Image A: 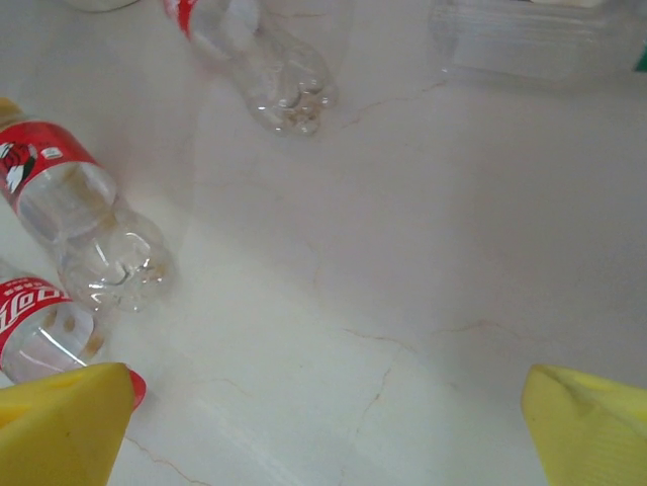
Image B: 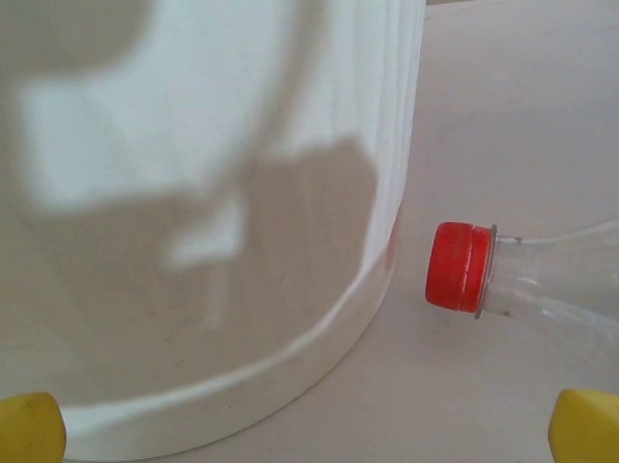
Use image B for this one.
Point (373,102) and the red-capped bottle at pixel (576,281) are 13.7 cm apart.
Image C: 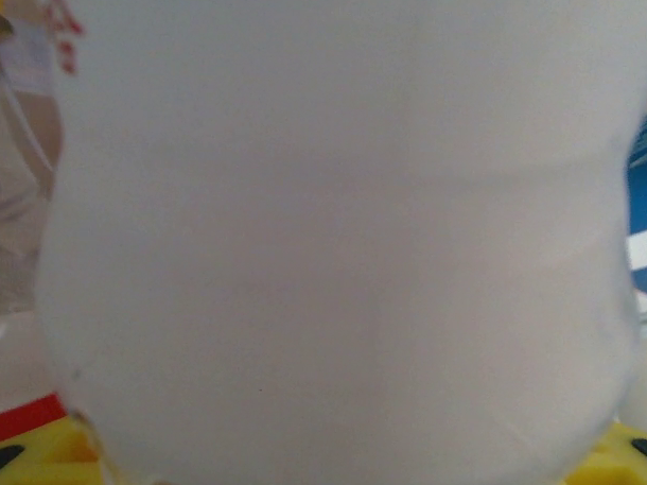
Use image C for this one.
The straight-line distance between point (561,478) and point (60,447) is 7.4 cm.
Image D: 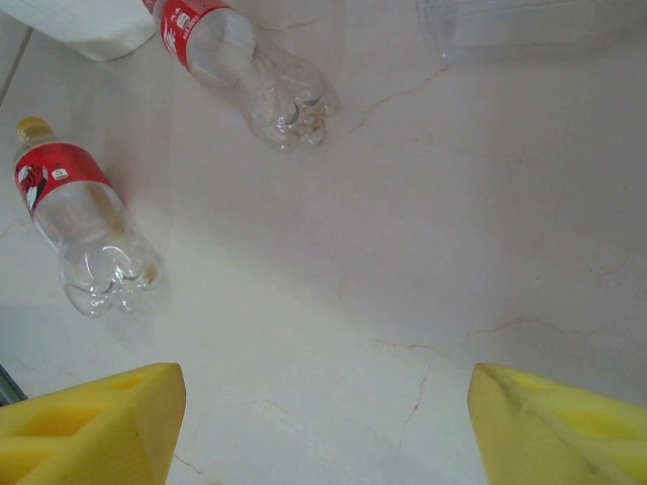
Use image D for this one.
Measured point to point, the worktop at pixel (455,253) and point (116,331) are 29.6 cm apart.
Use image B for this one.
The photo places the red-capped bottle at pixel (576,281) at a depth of 19.9 cm.
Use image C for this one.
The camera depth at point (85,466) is 5.8 cm.
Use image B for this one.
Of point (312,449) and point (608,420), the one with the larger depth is point (312,449).
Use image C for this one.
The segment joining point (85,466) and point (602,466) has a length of 7.2 cm.
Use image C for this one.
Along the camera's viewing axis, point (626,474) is 5.6 cm out.
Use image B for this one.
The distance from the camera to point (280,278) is 12.4 cm.
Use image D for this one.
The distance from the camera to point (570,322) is 20.1 cm.
